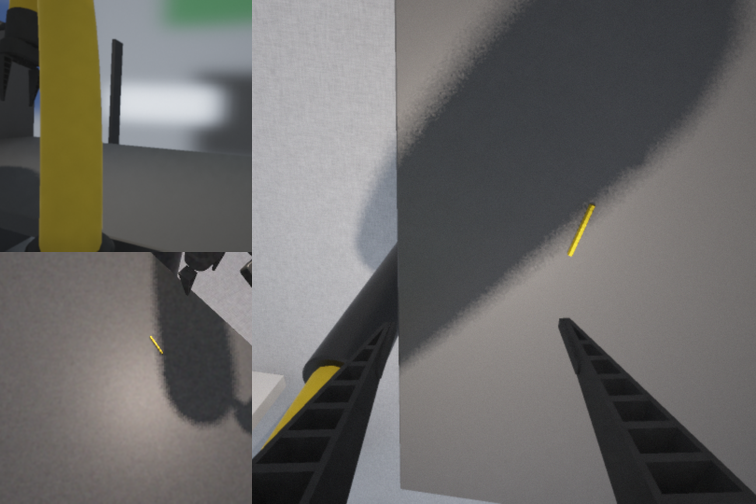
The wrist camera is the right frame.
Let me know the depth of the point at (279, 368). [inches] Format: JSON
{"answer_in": 48.3}
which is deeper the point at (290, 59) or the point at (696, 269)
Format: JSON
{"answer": "point at (290, 59)"}
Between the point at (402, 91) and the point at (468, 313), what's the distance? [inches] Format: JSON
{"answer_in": 8.9}
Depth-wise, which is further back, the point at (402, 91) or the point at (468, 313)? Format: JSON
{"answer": "point at (468, 313)"}
